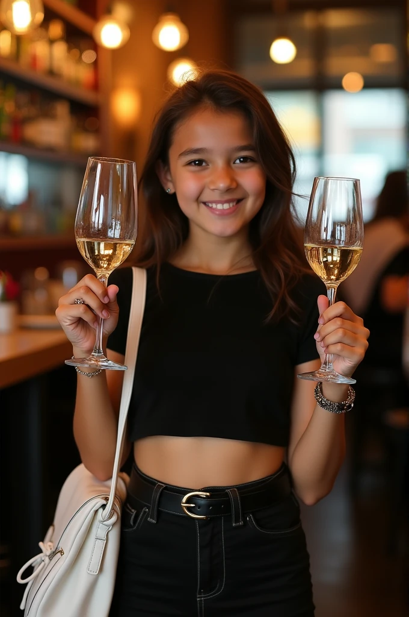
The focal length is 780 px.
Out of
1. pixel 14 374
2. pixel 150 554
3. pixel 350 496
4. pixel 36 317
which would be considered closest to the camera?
pixel 150 554

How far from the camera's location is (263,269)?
1602 mm

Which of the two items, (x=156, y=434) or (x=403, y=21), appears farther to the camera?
(x=403, y=21)

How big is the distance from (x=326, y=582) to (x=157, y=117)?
2.20 m

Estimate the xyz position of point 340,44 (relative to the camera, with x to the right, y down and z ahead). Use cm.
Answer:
(162, -314, 928)

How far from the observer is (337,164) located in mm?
9555

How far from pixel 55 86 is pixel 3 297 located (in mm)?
1826

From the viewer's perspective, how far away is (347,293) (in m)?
6.99

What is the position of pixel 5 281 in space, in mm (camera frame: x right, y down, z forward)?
(-760, -105, 2975)

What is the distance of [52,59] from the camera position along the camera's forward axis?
4320mm

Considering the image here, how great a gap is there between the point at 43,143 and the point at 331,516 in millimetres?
2481

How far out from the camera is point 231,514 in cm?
137

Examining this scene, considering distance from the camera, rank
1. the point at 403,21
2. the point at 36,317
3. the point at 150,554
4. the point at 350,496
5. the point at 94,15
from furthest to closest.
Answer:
the point at 403,21, the point at 94,15, the point at 350,496, the point at 36,317, the point at 150,554

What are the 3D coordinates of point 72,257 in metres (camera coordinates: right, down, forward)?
(-0.89, -0.34, 5.23)

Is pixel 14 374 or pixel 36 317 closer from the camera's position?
pixel 14 374

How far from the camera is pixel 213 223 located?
1490 mm

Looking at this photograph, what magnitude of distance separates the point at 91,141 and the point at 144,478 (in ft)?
12.5

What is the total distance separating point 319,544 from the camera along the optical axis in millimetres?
3535

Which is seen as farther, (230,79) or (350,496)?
(350,496)

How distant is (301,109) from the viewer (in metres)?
9.40

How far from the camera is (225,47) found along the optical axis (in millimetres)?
9312

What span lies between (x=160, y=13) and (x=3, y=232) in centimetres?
490

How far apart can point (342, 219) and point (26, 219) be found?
3.18 meters
